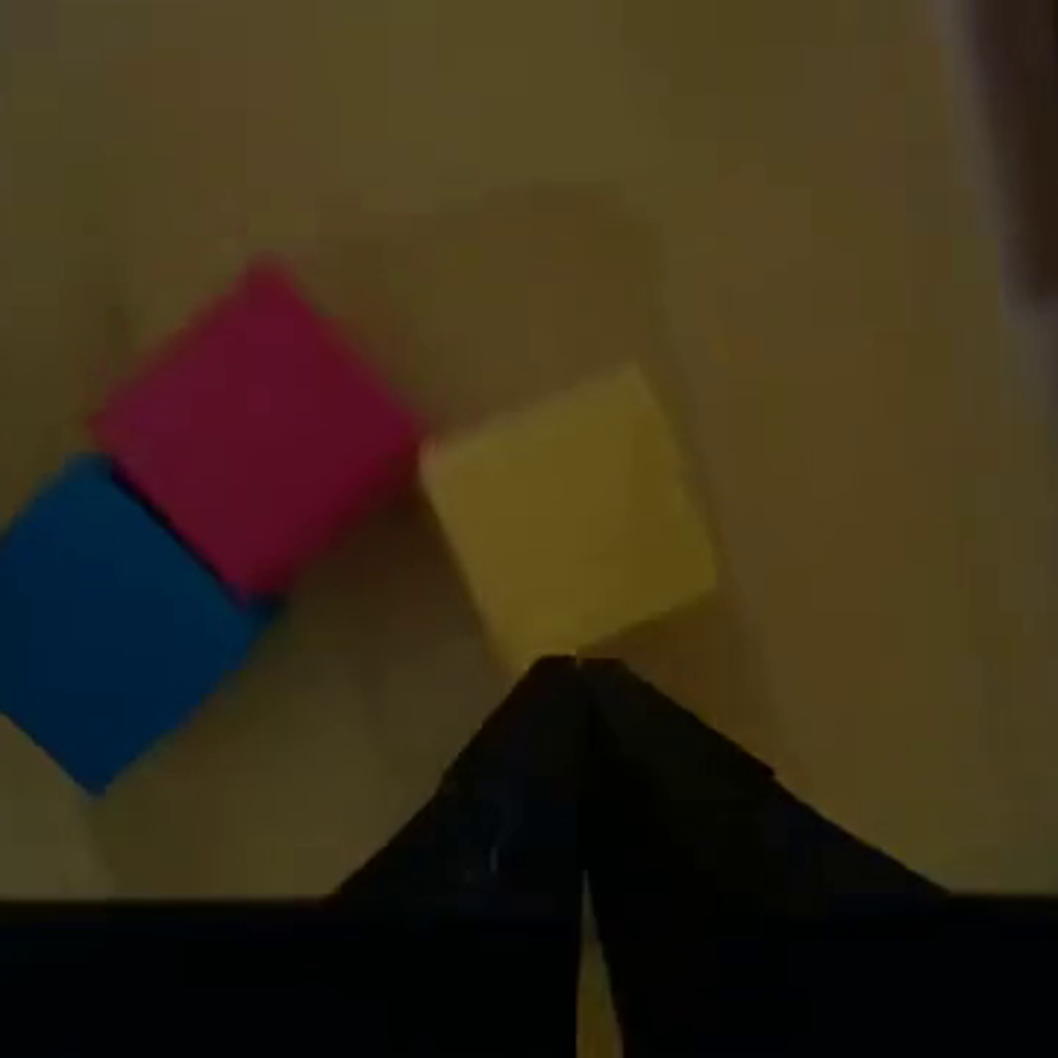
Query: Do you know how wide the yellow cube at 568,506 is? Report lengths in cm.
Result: approx. 3.1 centimeters
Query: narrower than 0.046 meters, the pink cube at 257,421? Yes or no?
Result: yes
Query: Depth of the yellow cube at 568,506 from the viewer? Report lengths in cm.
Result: approx. 11.8 centimeters
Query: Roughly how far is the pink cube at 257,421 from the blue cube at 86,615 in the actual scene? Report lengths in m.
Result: approx. 0.031 meters
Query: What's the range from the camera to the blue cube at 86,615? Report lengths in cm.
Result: approx. 11.5 centimeters
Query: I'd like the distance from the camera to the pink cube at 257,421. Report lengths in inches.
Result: approx. 4.6 inches
